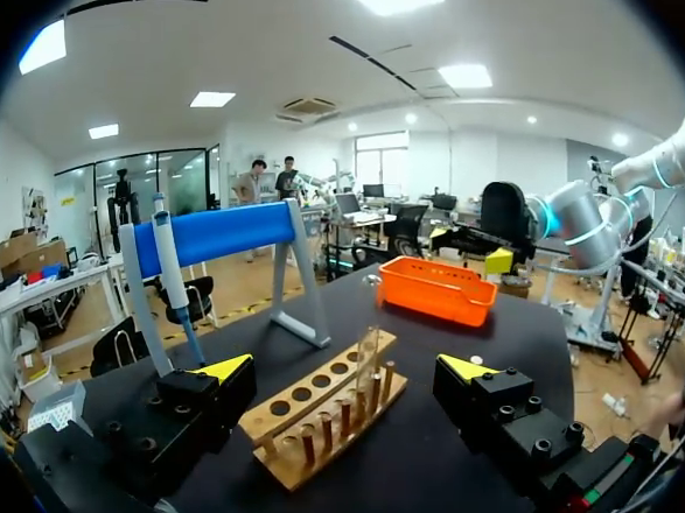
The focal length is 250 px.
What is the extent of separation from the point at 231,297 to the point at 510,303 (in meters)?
2.478

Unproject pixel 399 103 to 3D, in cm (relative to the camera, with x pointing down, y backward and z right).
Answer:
(-262.4, -356.2, 96.0)

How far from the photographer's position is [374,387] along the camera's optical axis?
27.7 centimetres

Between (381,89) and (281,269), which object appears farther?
(381,89)

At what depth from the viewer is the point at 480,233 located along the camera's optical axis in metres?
0.335

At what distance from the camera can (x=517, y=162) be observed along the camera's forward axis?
378.5 centimetres

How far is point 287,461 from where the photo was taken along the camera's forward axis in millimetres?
203

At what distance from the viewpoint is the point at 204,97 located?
8.527ft

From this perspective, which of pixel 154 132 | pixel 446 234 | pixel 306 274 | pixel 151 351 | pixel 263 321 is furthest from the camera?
pixel 154 132

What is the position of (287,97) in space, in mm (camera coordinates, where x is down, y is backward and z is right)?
(-2550, -3297, -869)

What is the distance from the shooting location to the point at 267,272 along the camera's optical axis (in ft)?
10.370

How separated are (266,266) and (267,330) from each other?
119.83 inches

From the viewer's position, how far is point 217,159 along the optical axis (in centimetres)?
473.7

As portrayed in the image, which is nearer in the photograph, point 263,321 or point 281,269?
point 281,269

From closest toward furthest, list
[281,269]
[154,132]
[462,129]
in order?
[281,269]
[154,132]
[462,129]

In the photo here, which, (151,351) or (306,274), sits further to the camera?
(306,274)

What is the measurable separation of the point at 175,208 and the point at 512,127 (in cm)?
736.2

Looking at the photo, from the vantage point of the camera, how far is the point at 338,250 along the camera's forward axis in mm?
2442

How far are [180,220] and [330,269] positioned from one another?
2.457m

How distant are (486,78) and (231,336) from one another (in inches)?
139.28

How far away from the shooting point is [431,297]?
0.545m

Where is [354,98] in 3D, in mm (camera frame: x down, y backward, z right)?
(-2655, -3546, 190)

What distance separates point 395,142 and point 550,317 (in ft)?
18.995
